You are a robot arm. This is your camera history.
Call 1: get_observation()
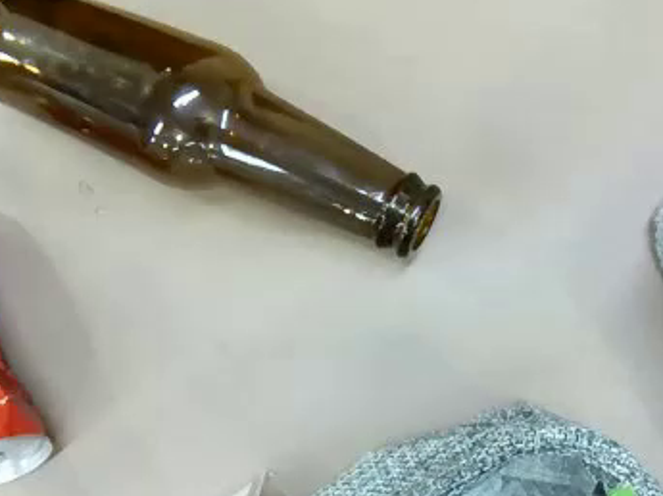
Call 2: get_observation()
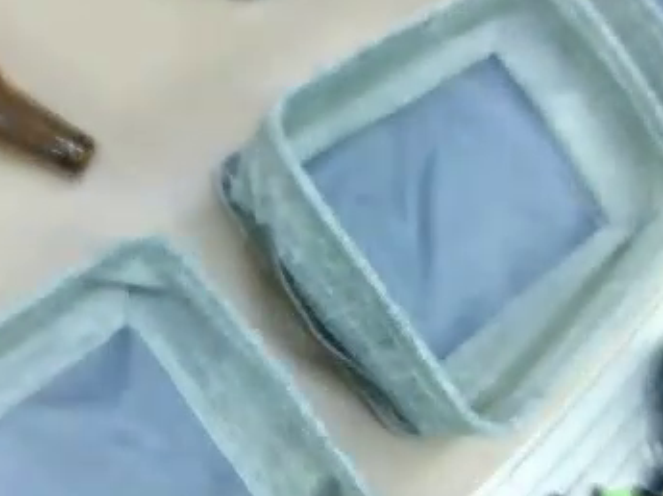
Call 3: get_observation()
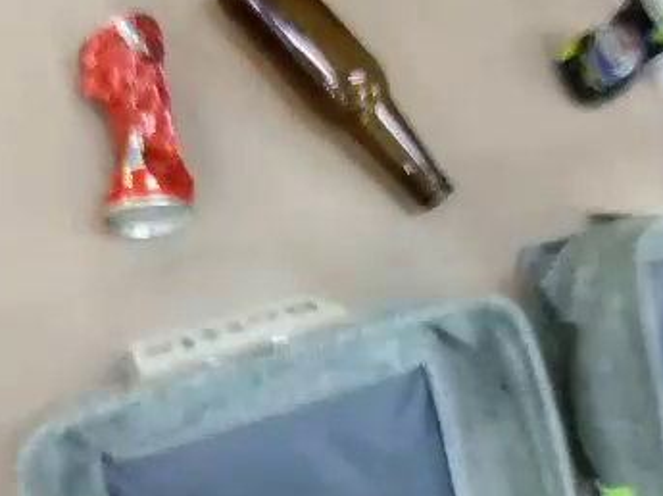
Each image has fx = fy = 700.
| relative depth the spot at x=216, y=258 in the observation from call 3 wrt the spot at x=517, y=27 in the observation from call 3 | -5.0 inches. |
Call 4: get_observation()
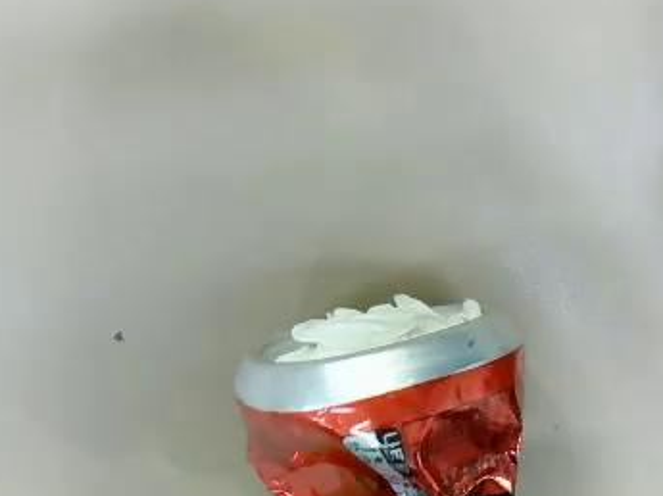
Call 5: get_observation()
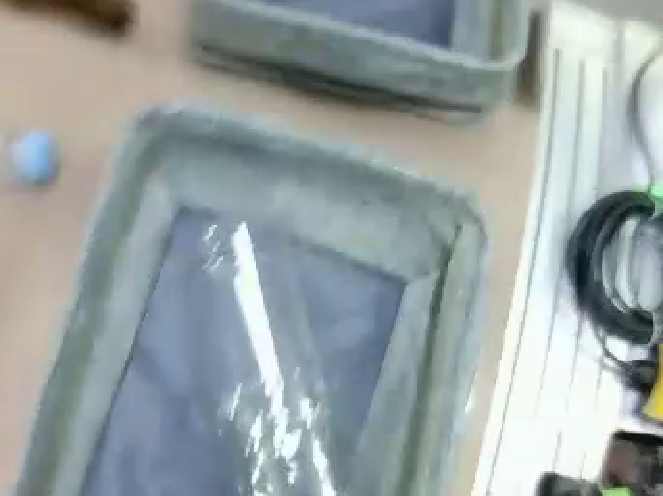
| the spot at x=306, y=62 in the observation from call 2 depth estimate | 19.7 inches. |
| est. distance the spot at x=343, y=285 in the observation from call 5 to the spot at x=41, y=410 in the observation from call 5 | 8.3 inches. |
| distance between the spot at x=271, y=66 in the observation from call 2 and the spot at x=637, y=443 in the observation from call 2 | 20.8 inches. |
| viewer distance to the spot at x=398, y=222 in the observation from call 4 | 5.7 inches. |
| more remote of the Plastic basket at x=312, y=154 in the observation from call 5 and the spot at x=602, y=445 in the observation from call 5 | The spot at x=602, y=445 in the observation from call 5. |
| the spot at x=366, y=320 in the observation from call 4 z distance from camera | 4.5 inches. |
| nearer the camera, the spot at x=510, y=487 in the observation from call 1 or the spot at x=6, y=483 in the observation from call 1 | The spot at x=510, y=487 in the observation from call 1. |
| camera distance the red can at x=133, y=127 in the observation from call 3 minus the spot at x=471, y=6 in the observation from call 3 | -6.3 inches. |
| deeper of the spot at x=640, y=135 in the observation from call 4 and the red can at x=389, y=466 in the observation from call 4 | The spot at x=640, y=135 in the observation from call 4. |
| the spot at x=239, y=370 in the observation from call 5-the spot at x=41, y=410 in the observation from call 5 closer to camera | The spot at x=41, y=410 in the observation from call 5. |
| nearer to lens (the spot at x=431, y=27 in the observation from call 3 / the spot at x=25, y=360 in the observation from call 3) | The spot at x=25, y=360 in the observation from call 3. |
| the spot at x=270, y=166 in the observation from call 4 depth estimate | 5.7 inches. |
